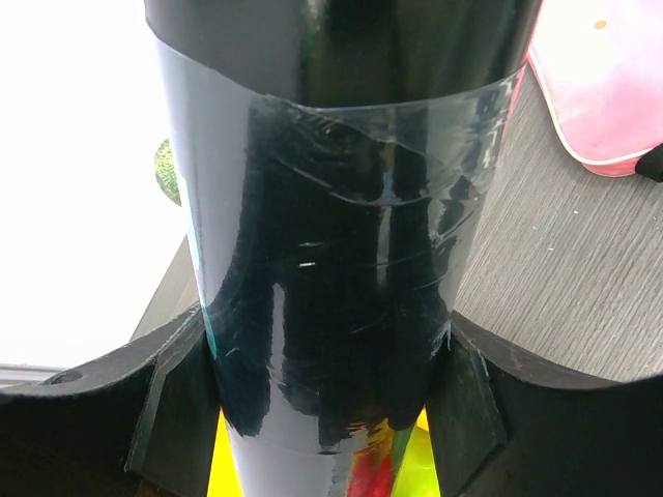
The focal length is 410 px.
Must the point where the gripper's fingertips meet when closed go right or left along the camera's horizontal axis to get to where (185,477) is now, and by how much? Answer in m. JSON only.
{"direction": "left", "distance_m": 0.031}

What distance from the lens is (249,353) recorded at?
0.293 ft

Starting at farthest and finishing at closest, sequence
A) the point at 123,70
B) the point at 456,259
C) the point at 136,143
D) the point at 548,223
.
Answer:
1. the point at 136,143
2. the point at 123,70
3. the point at 548,223
4. the point at 456,259

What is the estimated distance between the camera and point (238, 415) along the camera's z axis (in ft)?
0.355

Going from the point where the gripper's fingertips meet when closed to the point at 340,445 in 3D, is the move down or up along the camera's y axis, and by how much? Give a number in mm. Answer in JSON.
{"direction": "down", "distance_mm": 31}

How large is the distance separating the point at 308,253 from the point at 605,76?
35.0cm

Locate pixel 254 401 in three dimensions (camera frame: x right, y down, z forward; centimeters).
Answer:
(-1.9, 3.7, 9.9)

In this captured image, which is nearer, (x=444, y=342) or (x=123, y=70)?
(x=444, y=342)

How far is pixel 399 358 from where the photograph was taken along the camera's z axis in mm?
89

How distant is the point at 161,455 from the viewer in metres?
0.081

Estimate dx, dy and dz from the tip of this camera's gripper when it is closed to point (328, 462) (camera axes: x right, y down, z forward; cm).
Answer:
(0.2, 3.8, -4.2)

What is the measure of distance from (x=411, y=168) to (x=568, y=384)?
0.042m

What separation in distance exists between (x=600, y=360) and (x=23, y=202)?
0.689 m

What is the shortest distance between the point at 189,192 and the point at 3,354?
74.8 centimetres

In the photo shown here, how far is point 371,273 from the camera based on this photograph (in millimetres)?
72

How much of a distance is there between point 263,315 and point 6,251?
0.664 metres

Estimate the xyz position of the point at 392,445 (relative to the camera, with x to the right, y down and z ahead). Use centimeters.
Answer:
(1.6, 5.4, 11.2)

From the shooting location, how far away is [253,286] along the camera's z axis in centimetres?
7.7

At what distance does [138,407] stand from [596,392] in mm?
71

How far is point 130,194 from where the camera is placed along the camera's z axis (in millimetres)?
638

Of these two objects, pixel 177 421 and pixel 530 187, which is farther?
pixel 530 187

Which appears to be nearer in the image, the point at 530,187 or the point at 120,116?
the point at 530,187

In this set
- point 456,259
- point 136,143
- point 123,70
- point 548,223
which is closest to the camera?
point 456,259

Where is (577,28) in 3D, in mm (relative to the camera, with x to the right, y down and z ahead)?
(204, -186, 336)

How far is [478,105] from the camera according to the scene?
0.201 feet

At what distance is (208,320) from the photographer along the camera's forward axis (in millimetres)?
98

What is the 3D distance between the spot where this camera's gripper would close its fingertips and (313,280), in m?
0.078
